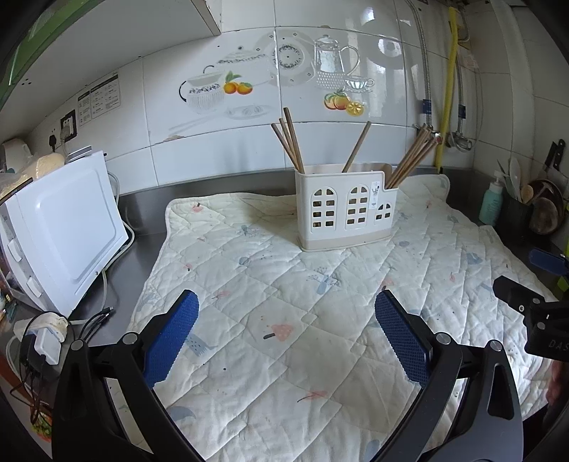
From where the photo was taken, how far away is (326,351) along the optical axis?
21.8 centimetres

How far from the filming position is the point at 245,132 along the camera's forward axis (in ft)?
1.50

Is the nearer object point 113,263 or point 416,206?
point 113,263

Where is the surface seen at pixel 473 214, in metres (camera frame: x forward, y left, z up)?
(0.490, -0.571, 0.046)

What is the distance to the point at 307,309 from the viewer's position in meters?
0.28

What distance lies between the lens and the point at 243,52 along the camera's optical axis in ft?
1.19

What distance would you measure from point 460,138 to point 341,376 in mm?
663

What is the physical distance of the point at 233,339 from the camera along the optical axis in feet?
0.78

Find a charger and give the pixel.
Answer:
(46, 338)

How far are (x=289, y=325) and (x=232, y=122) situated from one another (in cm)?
42.7

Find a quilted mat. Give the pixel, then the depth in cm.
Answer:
(284, 302), 29.0 cm

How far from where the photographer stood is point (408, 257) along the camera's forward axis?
353mm

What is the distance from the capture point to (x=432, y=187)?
1.718 ft

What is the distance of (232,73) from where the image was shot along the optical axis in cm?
38.5

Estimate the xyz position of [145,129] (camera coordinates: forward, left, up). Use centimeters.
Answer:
(41.5, 34.6, 24.6)

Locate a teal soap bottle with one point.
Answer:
(490,203)

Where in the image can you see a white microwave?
[60,235]

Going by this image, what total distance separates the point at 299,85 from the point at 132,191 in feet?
1.66

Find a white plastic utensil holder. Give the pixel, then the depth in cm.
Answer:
[346,210], 36.6 cm

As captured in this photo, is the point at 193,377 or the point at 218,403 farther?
the point at 193,377

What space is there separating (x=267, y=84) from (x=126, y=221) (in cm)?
51.7
